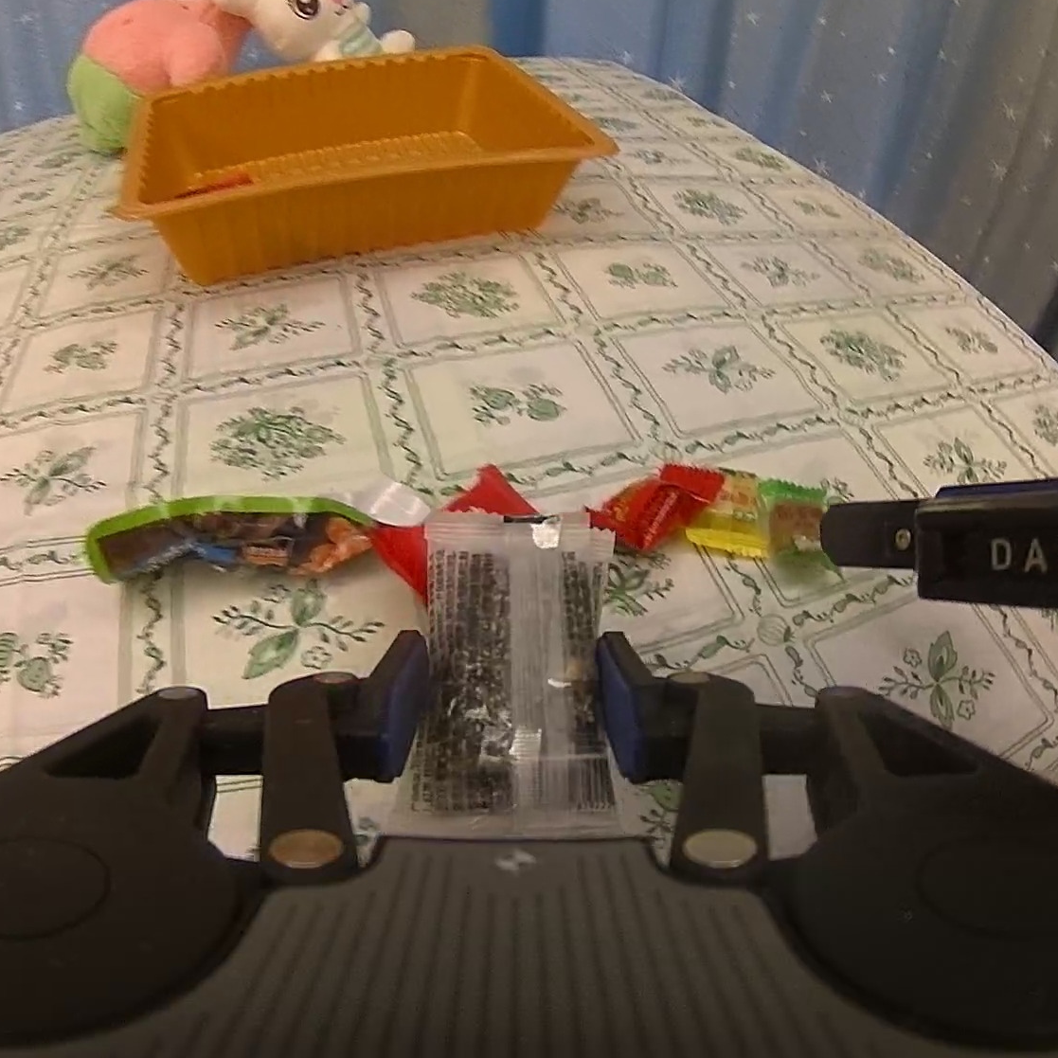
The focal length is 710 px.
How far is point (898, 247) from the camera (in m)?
0.454
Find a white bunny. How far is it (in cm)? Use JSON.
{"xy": [305, 14], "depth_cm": 48.5}
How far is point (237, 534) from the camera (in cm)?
20.7
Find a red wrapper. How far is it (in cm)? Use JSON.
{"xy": [657, 506], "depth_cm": 23.4}
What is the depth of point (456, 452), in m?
0.272
